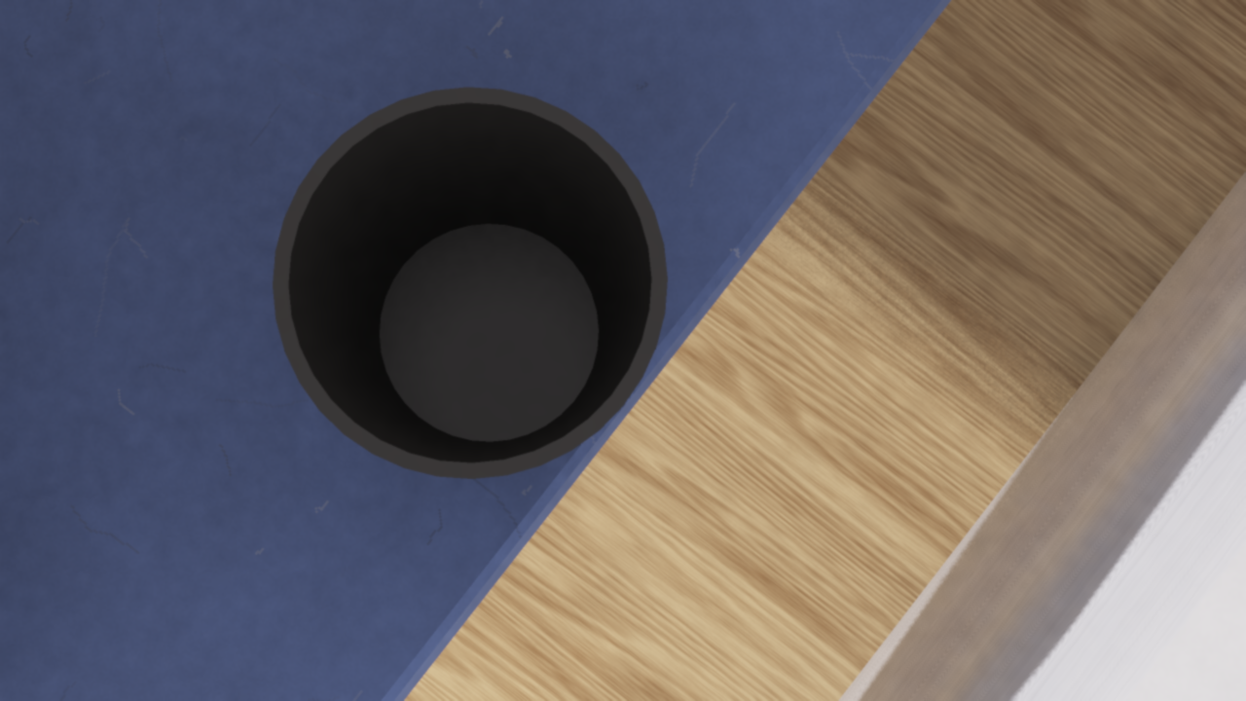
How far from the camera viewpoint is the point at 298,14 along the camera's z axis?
0.781 meters

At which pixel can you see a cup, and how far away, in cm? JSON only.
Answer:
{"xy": [469, 282], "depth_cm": 77.1}

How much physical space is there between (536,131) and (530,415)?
0.085 metres

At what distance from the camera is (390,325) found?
0.770 metres

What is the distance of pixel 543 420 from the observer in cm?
76.7

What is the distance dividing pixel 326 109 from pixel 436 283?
0.147ft

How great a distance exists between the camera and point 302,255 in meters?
0.698

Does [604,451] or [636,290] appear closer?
[636,290]

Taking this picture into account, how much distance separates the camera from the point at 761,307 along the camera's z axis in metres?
1.381

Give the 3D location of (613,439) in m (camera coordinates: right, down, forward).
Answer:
(-0.003, 0.033, 1.376)

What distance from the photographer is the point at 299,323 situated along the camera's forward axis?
693 mm

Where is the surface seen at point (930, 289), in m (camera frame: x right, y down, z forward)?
(0.115, -0.023, 1.382)

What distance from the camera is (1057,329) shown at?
1380 mm

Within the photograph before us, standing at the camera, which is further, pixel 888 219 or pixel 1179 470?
pixel 888 219

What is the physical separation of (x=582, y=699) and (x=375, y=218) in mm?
651

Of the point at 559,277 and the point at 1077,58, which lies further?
the point at 1077,58

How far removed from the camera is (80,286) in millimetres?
775

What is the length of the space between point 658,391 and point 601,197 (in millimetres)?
668
